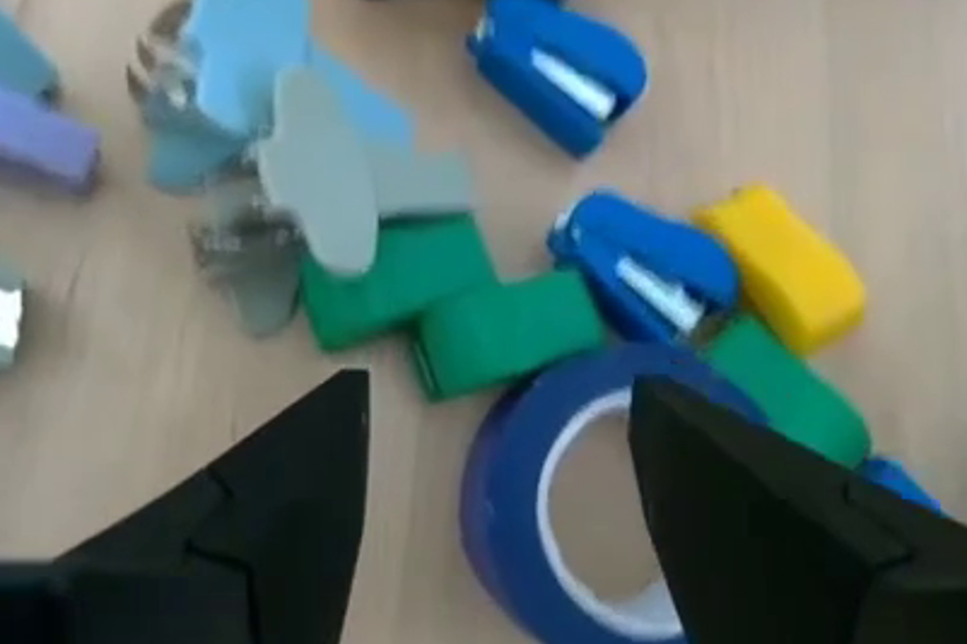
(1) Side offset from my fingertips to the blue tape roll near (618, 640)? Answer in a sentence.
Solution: The left-right offset of the blue tape roll near (618, 640) with respect to the end effector is 0.021 m right.
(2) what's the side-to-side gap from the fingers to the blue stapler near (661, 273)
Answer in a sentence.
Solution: Seen from the wrist camera, the blue stapler near (661, 273) is offset from the fingertips by 0.036 m right.
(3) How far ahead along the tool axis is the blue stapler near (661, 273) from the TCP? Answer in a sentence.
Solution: The forward distance from the fingertips along the gripper's axis to the blue stapler near (661, 273) is 0.058 m.
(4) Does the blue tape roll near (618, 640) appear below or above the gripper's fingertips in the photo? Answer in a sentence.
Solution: The blue tape roll near (618, 640) appears below the gripper's fingertips in the photo.
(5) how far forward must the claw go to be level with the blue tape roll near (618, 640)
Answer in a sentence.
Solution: Counting only the direction the gripper points, the blue tape roll near (618, 640) is ahead of the jaw tips by 0.010 m.
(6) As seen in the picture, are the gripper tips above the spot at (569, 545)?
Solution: Yes.
